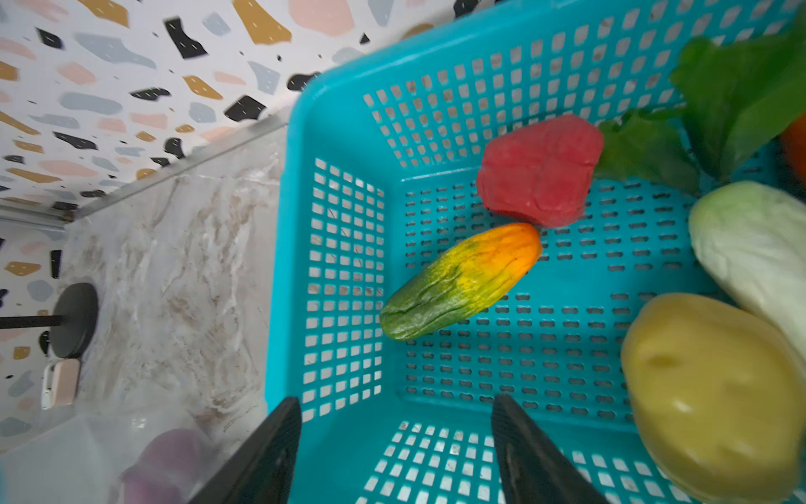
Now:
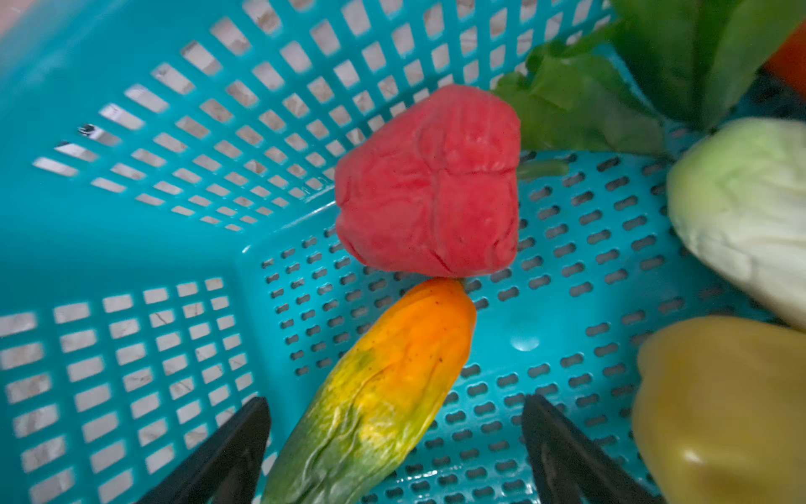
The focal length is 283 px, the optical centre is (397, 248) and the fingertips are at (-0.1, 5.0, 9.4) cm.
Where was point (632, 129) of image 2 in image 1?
[679, 172]
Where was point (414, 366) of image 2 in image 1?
[500, 256]
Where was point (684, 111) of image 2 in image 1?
[712, 168]
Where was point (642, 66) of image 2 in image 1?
[695, 136]
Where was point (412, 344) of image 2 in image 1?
[502, 245]
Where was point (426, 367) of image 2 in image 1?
[506, 259]
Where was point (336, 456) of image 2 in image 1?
[438, 290]
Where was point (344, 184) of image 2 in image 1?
[492, 151]
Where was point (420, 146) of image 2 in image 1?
[544, 140]
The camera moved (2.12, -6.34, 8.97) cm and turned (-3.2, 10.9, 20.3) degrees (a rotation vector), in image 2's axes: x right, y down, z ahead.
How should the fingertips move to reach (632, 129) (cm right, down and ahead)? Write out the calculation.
Match in image 1: (679, 172)
Lens distortion: small
Without the rotation = (679, 172) rotated by (3.2, -10.9, -20.3) degrees = (555, 93)
Disparity in x = 555 - 632 = -77 px
Pixels from centre = 555 - 397 = 158 px
Depth = (focal length · move right - pixels from centre · move ahead) / disparity = (283 · 2.12 - 158 · 8.97) / (-77) = (599.96 - 1417.26) / (-77) = -817.3 / (-77) = 10.6 cm
Right of the camera ≈ 8.8 cm
Down from the camera ≈ -4.2 cm
From the fingertips = (right, down, depth) - fingertips = (8.8, -4.2, 10.6) - (-0.1, 5.0, 9.4) = (8.9, -9.2, 1.2) cm
Between the fingers? no
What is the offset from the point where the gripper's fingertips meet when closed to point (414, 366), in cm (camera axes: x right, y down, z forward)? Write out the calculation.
Match in image 1: (500, 256)
Lens distortion: small
Without the rotation = (500, 256) rotated by (3.2, -10.9, -20.3) degrees = (437, 215)
Disparity in y = 215 - 366 = -151 px
Pixels from centre = 215 - 248 = -33 px
Depth = (focal length · move down - pixels from centre · move ahead) / disparity = (283 · (-6.34) - (-33) · 8.97) / (-151) = (-1794.22 - (-296.01)) / (-151) = -1498.21 / (-151) = 9.9 cm
Right of the camera ≈ 0.6 cm
Down from the camera ≈ 3.8 cm
From the fingertips = (right, down, depth) - fingertips = (0.6, 3.8, 9.9) - (-0.1, 5.0, 9.4) = (0.7, -1.2, 0.5) cm
Between the fingers? maybe
